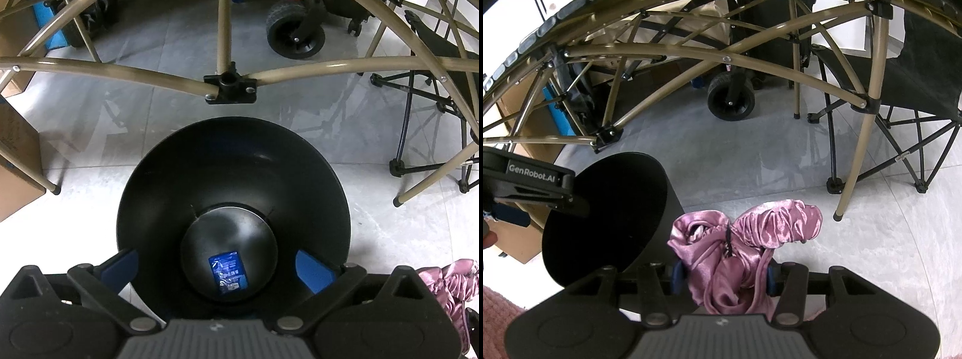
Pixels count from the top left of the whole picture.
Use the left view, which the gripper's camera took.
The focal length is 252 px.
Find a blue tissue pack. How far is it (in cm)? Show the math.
Location: (228, 275)
Endpoints: (213, 277), (243, 268)
Size in pixels = √((243 − 213)² + (277 − 268)²) = 31 px
Real size ≈ 5.7 cm
Distance from the camera = focal length × real size ÷ size in pixels = 252 × 5.7 ÷ 31 = 46.3 cm
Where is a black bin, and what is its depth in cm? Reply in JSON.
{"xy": [232, 153], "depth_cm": 30.5}
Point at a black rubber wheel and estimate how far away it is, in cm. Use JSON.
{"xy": [295, 37], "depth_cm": 56.9}
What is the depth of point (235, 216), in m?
0.484
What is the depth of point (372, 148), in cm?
54.6
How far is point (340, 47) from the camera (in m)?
0.685
